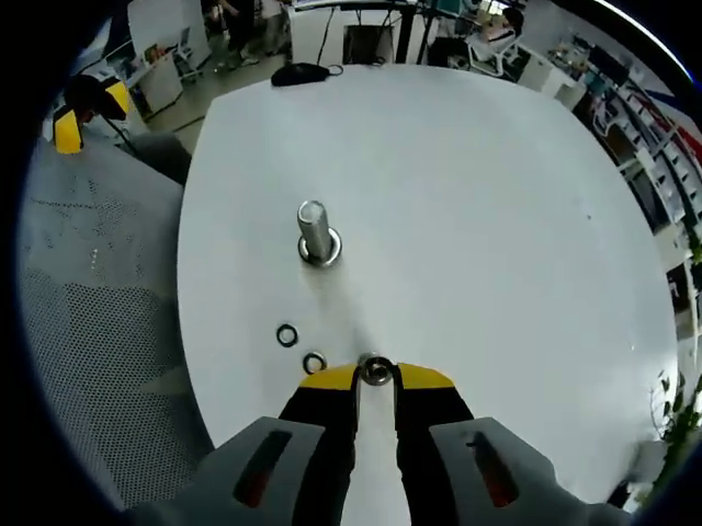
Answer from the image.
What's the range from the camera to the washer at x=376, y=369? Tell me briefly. The washer at x=376, y=369 sits about 12.3 centimeters away.
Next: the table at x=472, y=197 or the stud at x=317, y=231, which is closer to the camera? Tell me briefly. It's the stud.
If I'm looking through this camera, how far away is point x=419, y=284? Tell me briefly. Roughly 19.8 centimeters.
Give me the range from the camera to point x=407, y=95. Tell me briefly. I'd say 32.1 centimeters.
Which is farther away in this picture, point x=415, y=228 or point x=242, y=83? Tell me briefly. That would be point x=242, y=83.
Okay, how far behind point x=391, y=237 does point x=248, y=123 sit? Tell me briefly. Estimated 6.3 centimeters.
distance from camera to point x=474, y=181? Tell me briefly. The camera is 25.1 centimeters from point x=474, y=181.
